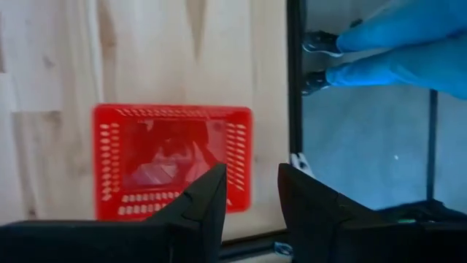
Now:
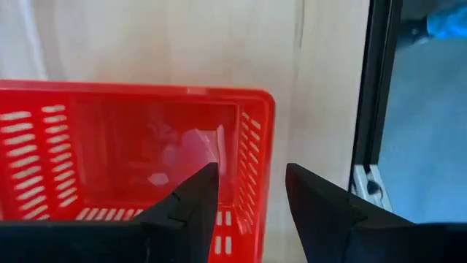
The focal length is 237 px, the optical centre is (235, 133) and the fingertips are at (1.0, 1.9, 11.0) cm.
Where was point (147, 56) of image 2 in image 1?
[171, 89]
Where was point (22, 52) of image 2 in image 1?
[91, 85]
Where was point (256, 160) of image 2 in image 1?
[243, 153]
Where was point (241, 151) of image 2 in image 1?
[227, 151]
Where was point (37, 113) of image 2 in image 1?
[110, 126]
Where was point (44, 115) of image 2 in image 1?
[112, 128]
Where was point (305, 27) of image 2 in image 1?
[257, 71]
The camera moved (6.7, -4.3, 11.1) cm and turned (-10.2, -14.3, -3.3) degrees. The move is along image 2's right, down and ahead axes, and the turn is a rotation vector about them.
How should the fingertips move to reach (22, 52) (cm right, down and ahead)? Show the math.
Same point in image 1: (91, 85)
Lens distortion: small
With the camera's turn undone = (91, 85) rotated by (10.2, 14.3, 3.3) degrees = (161, 40)
Shift in x = 161 - 22 = 139 px
Pixels from centre = 161 - 235 = -74 px
Depth = (focal length × move right - pixels from centre × move ahead) / shift = (237 × 6.7 - (-74) × 11.1) / 139 = (1587.9 - (-821.4)) / 139 = 2409.3 / 139 = 17.3 cm
Right of the camera ≈ -15.7 cm
Down from the camera ≈ -6.0 cm
Offset = (right, down, depth) - fingertips = (-15.7, -6.0, 17.3) - (1.0, 1.9, 11.0) = (-16.7, -7.9, 6.3) cm
Would closing now pinch that exact spot? no
